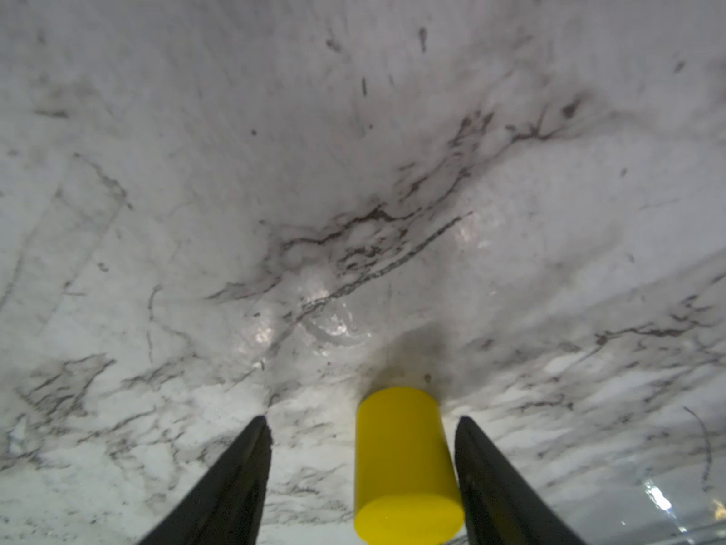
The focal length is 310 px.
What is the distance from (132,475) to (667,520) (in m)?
0.240

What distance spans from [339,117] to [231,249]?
0.133 ft

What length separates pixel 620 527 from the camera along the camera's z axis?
0.150m

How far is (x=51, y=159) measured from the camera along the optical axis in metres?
0.067

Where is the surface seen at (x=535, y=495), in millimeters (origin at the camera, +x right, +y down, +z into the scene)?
(36, 44, 65)

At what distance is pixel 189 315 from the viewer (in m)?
0.088

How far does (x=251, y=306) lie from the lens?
0.284 feet

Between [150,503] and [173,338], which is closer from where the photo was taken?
[173,338]

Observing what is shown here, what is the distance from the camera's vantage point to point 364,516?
3.30 inches

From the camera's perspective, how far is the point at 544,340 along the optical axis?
0.308 ft

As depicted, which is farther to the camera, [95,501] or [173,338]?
[95,501]

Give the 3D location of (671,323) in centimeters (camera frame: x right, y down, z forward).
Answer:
(9.3, 1.4, 9.1)

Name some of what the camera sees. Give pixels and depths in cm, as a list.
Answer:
- yellow cylinder [404,462]: 8.5 cm

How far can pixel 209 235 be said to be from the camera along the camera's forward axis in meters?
0.076

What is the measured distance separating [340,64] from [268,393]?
9.2 centimetres

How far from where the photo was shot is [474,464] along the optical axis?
0.269 ft

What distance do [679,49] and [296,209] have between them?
85 mm

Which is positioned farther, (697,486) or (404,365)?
(697,486)
